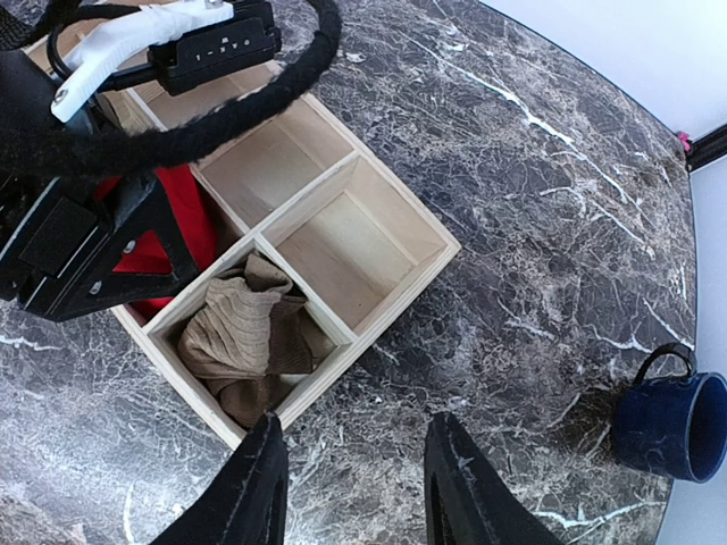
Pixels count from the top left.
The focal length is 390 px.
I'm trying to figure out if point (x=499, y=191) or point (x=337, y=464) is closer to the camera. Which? Point (x=337, y=464).
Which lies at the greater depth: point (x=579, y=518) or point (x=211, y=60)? Point (x=579, y=518).
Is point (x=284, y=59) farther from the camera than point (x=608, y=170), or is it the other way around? Point (x=608, y=170).
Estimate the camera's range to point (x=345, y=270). 24.6 centimetres.
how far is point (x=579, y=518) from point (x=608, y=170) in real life 33.2 centimetres.
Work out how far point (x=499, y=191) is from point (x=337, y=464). 23.3 centimetres.
